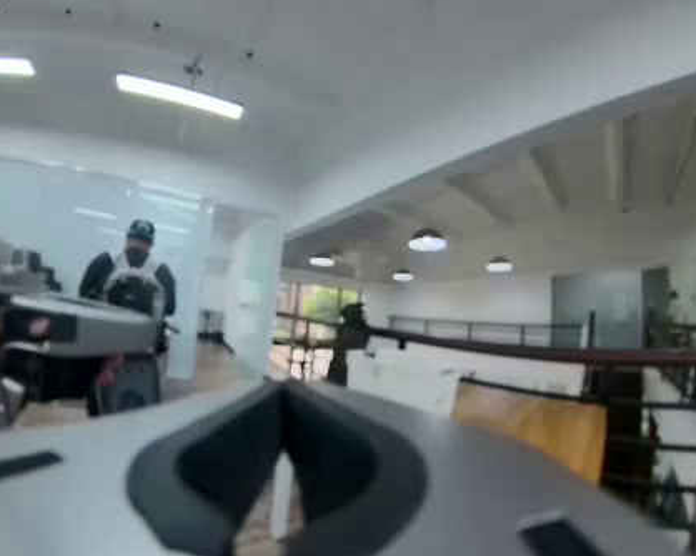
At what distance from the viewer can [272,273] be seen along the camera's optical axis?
345.9 cm

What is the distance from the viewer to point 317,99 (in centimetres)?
275.8

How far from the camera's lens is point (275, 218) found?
11.690 ft

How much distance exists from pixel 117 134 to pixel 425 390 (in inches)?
166.86

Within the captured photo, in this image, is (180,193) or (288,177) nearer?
(180,193)

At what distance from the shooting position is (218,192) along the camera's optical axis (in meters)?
3.04

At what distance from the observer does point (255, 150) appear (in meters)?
3.39

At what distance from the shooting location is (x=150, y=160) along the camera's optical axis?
244.7cm

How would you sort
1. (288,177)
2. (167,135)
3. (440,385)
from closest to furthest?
(440,385)
(167,135)
(288,177)

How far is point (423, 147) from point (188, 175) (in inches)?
115.31

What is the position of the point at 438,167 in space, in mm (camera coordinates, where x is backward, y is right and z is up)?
(-1770, 694, 793)

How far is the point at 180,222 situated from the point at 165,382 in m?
2.09

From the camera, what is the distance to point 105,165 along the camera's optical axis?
6.732 feet

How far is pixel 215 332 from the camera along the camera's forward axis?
554.8cm

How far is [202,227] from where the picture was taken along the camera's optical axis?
2872 millimetres

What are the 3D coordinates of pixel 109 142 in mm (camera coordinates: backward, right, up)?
(-2066, -3083, 1832)

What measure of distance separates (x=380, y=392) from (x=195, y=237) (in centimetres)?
299.9

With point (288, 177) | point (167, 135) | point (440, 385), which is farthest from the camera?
point (288, 177)

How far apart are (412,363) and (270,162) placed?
3617mm

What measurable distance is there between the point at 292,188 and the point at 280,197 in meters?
0.27

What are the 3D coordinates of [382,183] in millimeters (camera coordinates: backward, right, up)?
(-2216, 330, 840)

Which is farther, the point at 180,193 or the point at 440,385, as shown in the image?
the point at 180,193
